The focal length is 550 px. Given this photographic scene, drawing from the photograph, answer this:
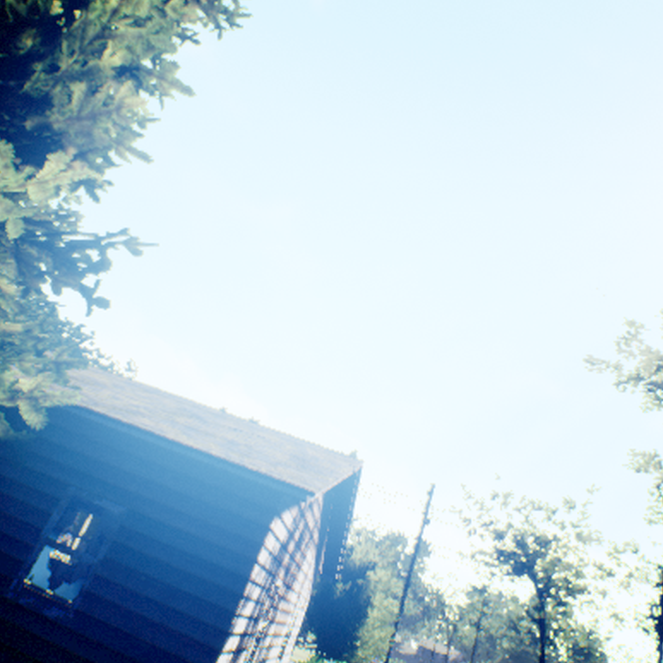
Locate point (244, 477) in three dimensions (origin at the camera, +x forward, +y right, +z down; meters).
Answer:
(7.17, -1.14, 1.88)

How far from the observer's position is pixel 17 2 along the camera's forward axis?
7.32 m

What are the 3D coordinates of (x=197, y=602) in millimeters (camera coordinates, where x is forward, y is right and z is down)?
(7590, -1827, 3676)

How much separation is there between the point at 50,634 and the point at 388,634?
18073 mm

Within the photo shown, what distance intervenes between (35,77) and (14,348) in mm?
3840

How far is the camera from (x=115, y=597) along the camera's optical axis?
7.65m

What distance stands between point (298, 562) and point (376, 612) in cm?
1115

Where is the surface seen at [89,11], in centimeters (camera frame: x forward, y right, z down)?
(721, -326, -433)

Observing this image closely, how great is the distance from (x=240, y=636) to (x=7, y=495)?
4088 millimetres

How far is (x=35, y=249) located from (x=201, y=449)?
3377 millimetres

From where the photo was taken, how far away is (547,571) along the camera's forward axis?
60675 mm

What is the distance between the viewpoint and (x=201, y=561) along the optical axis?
7.83 metres

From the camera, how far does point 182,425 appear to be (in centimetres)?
892

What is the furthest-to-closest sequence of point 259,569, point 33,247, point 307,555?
point 307,555 > point 259,569 > point 33,247

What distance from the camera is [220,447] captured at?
7877 millimetres

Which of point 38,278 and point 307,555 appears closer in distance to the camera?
point 38,278

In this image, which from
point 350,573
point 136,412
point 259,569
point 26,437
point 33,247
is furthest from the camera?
point 350,573

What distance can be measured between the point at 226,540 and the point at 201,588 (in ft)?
2.24

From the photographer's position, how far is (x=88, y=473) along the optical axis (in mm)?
8475

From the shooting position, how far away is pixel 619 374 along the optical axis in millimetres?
25000

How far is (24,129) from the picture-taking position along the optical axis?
863cm

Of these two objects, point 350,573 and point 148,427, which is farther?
point 350,573
